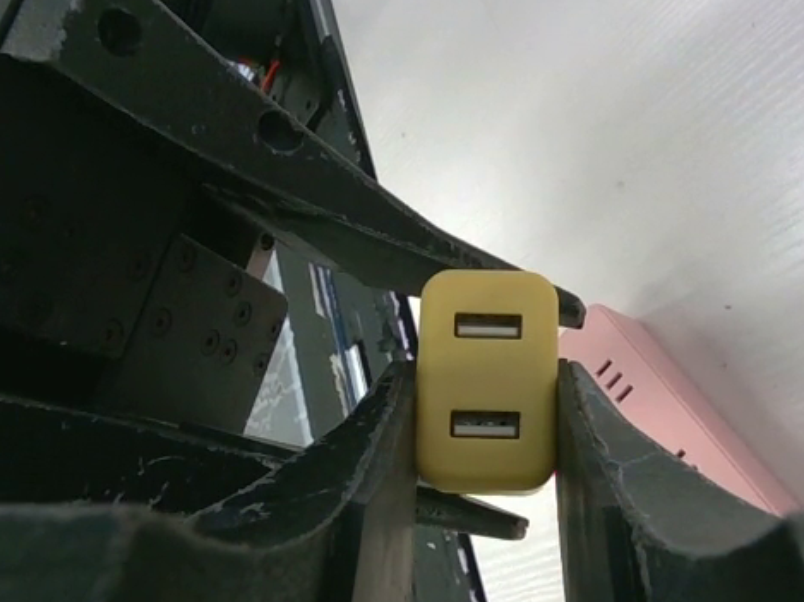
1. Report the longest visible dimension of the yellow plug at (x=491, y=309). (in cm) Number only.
4.0
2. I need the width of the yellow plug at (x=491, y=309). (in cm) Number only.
2.5
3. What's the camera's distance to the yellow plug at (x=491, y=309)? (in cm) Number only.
13.7
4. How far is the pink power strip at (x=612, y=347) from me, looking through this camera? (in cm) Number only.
26.3
